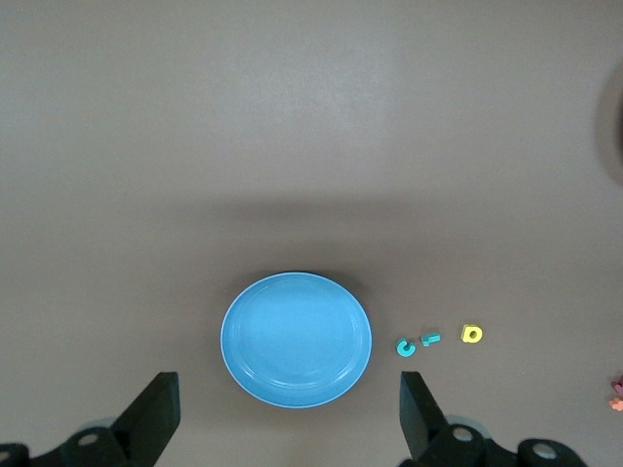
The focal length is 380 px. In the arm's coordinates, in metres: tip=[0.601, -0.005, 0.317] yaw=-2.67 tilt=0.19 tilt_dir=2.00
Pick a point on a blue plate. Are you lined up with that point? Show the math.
Blue plate: at (297, 335)
Where the gripper would land: (307, 217)
Gap right in the picture ≈ -0.018 m
Gap up in the picture ≈ -0.161 m
Picture right, in the arm's axes = (cos(yaw), sin(yaw)) = (cos(-2.67), sin(-2.67)) = (-0.891, -0.454)
Picture up, in the arm's axes = (-sin(yaw), cos(yaw)) = (0.454, -0.891)
Move = gap right * picture right + gap up * picture up = -0.018 * (-0.891, -0.454) + (-0.161) * (0.454, -0.891) = (-0.057, 0.152) m
Goal = tip + move = (0.601, -0.005) + (-0.057, 0.152) = (0.544, 0.147) m
Length of the move = sqrt((-0.057)^2 + 0.152^2) = 0.162 m
Lined up (within 0.02 m)? 0.162 >= 0.02, so no
